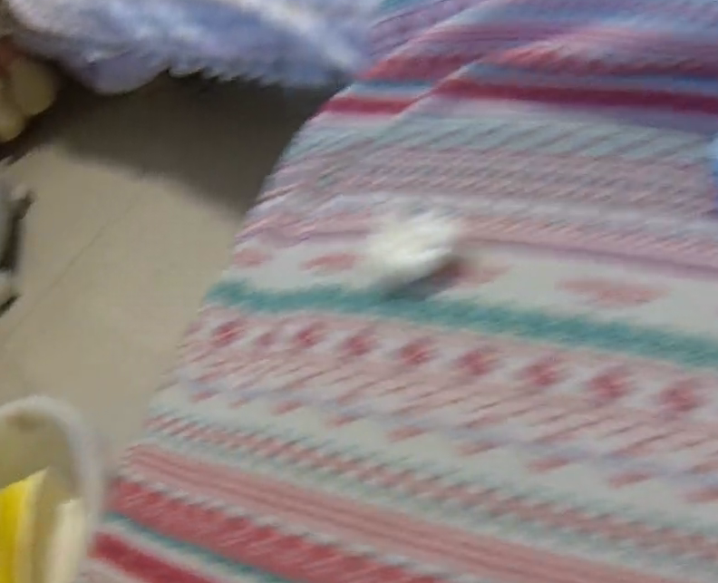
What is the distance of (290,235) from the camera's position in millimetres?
334

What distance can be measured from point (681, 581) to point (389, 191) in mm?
236

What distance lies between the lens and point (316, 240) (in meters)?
0.33

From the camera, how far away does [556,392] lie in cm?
23.0

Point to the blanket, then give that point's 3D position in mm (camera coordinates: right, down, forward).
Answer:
[578,523], at (75, 80, 193)

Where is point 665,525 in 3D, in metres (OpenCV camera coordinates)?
(0.103, 0.078, 0.179)

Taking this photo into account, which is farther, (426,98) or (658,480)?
(426,98)

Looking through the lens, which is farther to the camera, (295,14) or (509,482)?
(295,14)

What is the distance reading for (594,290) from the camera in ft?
0.84

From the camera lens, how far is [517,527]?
20.1cm

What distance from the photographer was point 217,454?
0.913 feet

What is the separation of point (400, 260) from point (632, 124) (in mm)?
144

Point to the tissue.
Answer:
(412, 246)

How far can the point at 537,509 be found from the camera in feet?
0.66

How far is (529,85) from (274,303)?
0.596ft

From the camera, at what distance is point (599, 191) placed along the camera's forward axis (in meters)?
0.29

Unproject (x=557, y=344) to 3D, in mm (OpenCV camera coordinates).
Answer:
(82, 21, 244)

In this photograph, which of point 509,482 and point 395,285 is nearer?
point 509,482

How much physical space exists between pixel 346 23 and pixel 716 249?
0.34 m
